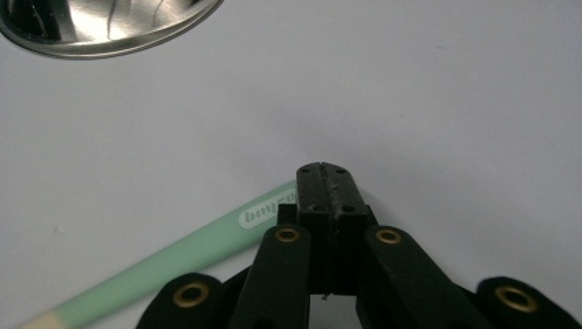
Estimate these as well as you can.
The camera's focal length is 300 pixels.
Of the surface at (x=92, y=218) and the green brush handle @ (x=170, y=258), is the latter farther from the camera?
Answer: no
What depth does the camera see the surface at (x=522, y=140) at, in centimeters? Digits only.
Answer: 12.9
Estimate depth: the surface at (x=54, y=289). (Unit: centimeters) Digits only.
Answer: 10.4
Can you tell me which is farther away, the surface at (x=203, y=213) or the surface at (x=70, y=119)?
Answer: surface at (x=70, y=119)
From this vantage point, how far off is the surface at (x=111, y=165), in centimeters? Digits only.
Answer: 12.9
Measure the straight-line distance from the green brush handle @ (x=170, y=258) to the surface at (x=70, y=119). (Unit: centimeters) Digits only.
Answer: 9.7
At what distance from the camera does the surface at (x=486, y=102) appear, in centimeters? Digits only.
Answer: 14.0
